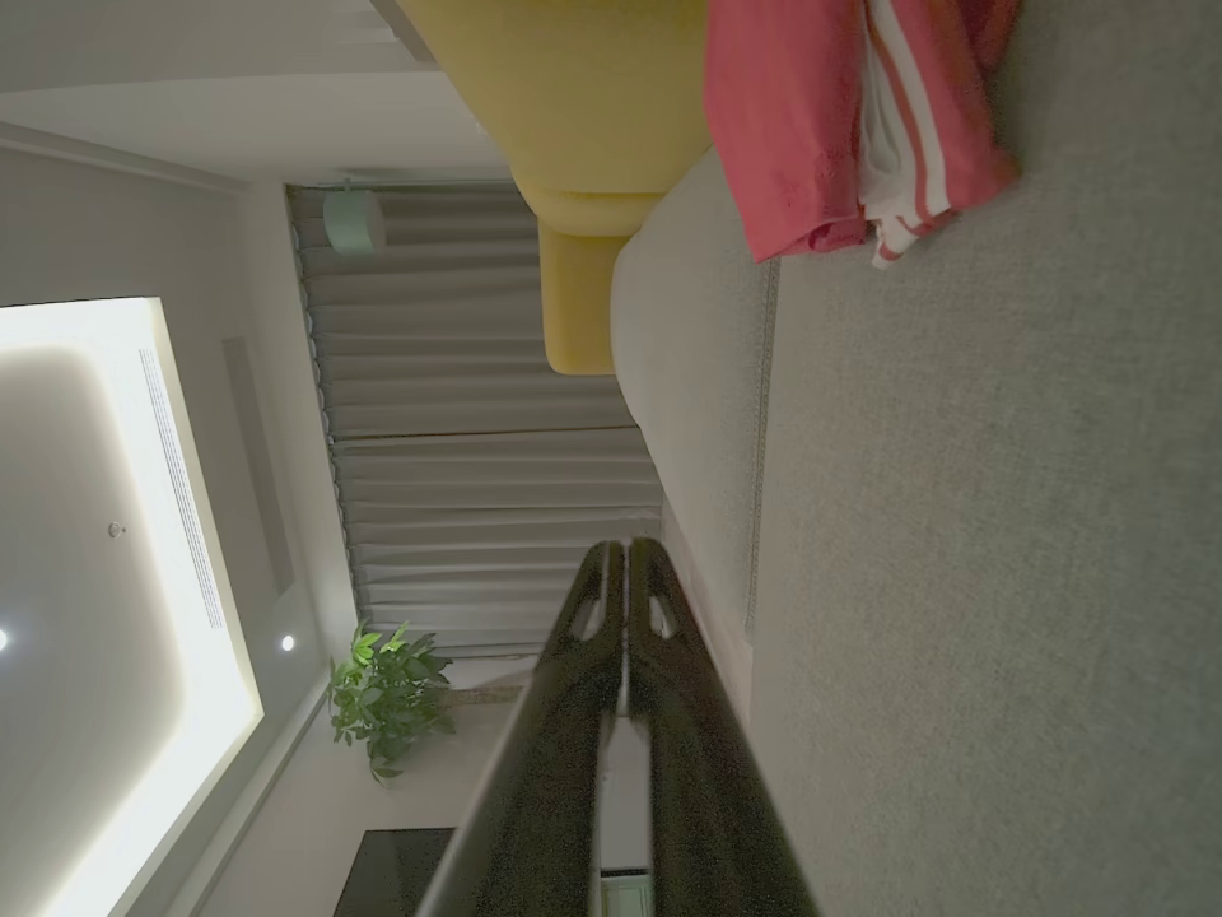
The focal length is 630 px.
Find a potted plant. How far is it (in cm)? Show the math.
Location: (390, 683)
Opposite edges: (353, 648), (421, 736)
Span in pixels = √((421 - 353)² + (736 - 648)²) = 111 px
True span ≈ 58.6 cm
Depth = focal length × true span / span in pixels = 630 × 58.6 / 111 = 332.6 cm
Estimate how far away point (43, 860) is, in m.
1.795
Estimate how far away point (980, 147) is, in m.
0.158
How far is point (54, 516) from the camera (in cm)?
194.6
